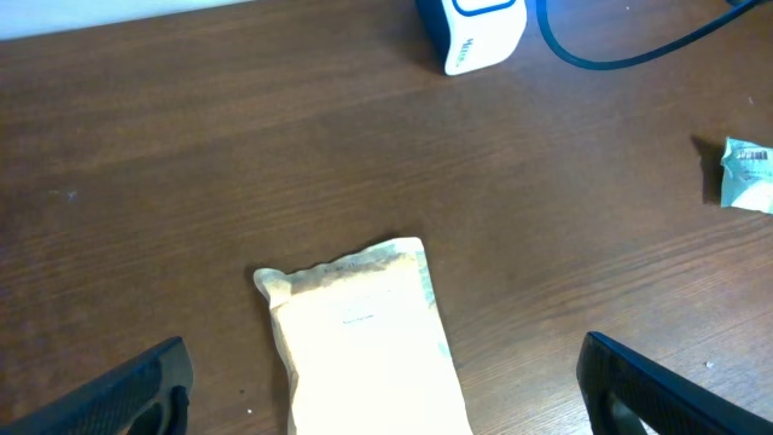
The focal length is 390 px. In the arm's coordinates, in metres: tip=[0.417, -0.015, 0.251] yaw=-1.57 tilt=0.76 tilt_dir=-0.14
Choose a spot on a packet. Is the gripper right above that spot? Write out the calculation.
Packet: at (358, 328)
Spot straight below the gripper: (347, 342)
Gap right in the image: about 0.008 m
Gap up in the image: about 0.011 m
Image right, in the arm's axes = (cos(yaw), sin(yaw)) = (cos(-1.57), sin(-1.57)) = (0.001, -1.000)
Image up, in the arm's axes = (-sin(yaw), cos(yaw)) = (1.000, 0.001)
Move = gap right * image right + gap up * image up = 0.008 * (0.001, -1.000) + 0.011 * (1.000, 0.001) = (0.011, -0.008) m
Goal = tip + move = (0.417, -0.015) + (0.011, -0.008) = (0.428, -0.023) m
Length of the move = sqrt(0.011^2 + (-0.008)^2) = 0.014 m
Lined up (within 0.02 m)? 0.014 < 0.02, so yes
